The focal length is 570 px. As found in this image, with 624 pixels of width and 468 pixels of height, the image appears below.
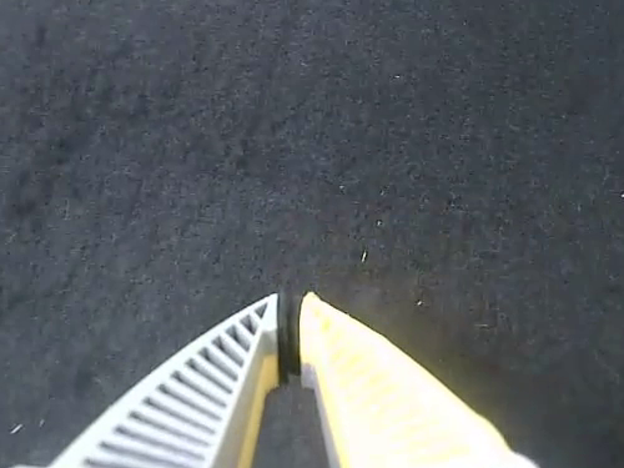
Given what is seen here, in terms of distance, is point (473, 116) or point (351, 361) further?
point (473, 116)

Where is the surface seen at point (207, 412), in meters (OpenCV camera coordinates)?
(-0.017, 0.029, 0.093)

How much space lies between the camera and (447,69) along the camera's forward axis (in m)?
0.224

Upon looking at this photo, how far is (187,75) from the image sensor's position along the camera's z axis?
0.746ft

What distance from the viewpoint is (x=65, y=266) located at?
19.6 centimetres

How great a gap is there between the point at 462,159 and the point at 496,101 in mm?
30

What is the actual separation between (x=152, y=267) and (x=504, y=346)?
0.385ft

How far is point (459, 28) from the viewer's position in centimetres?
23.2

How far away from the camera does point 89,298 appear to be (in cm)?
19.1

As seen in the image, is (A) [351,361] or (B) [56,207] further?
(B) [56,207]

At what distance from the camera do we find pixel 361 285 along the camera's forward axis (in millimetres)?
189

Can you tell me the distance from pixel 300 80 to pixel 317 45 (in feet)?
0.064

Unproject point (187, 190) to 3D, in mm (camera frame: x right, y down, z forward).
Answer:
(-45, -16, 204)

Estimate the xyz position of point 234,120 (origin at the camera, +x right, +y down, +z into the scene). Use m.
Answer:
(-0.030, -0.044, 0.217)

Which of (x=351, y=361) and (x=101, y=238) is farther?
(x=101, y=238)

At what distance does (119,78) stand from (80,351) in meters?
0.110

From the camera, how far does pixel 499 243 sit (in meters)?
0.193

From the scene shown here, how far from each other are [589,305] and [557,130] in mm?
68

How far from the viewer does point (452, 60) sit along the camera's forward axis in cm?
22.6

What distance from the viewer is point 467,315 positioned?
18.3cm
